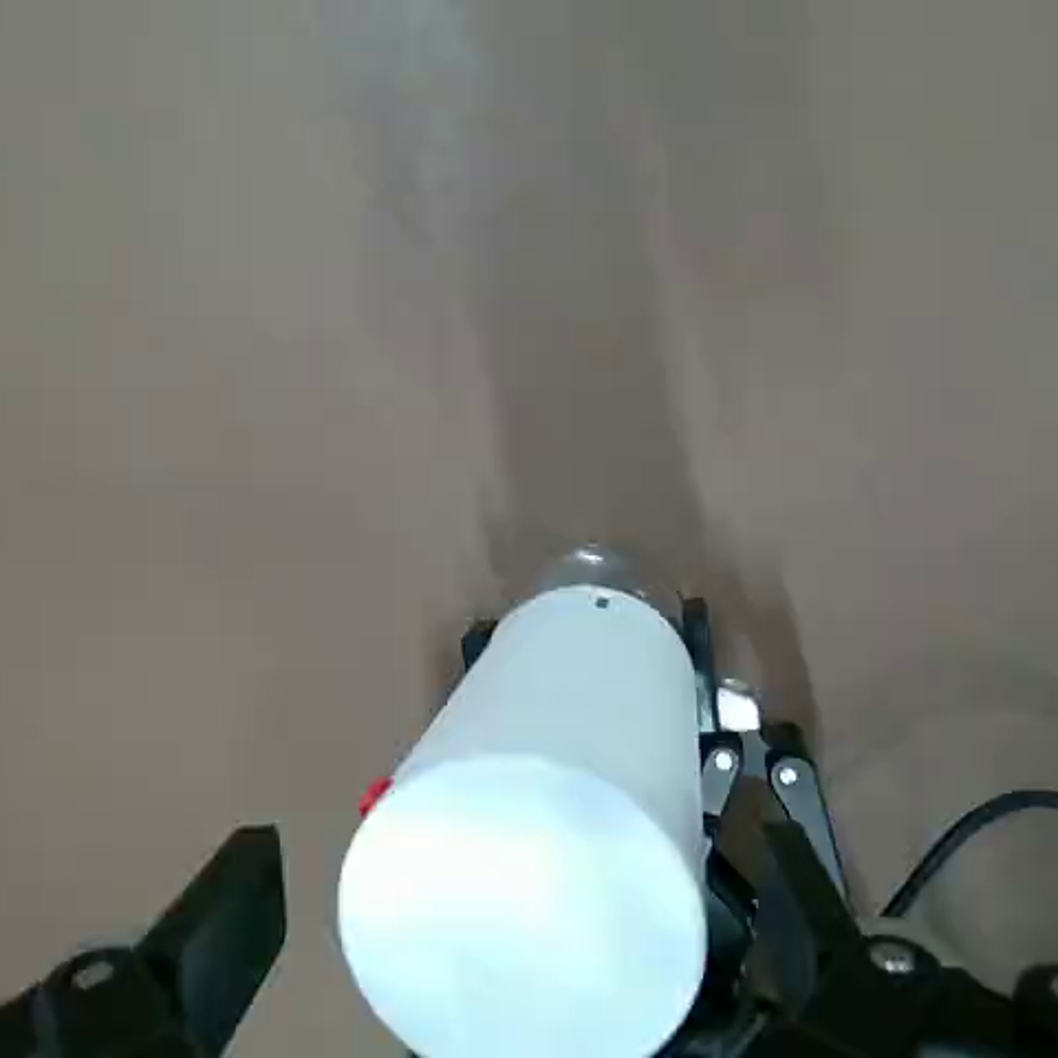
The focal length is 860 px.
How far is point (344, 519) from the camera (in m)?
0.31
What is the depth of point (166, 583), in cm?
31.8
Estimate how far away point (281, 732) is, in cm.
32.6
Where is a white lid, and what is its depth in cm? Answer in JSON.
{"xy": [519, 913], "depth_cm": 12.4}
